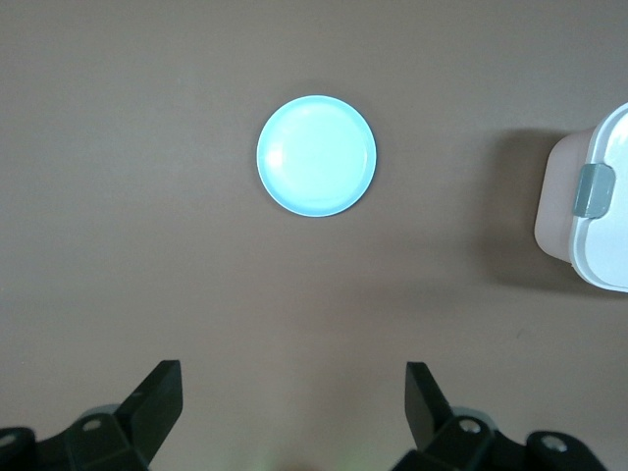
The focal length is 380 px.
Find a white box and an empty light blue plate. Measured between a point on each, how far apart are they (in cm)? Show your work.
White box: at (599, 210), depth ≈ 46.1 cm
Empty light blue plate: at (316, 156), depth ≈ 60.4 cm
Gap in the image plane ≈ 35.9 cm
Depth gap = 60.4 − 46.1 = 14.3 cm
Distance = √(gap in the image plane² + depth gap²) = √(35.9² + 14.3²) = 38.6 cm
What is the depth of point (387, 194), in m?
0.615
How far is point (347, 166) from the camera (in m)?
0.603
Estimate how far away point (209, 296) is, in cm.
63.9
